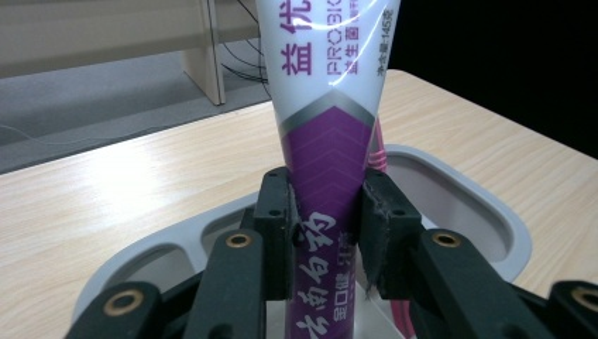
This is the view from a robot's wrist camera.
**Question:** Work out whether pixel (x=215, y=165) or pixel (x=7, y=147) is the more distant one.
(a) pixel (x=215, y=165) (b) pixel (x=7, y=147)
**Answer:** b

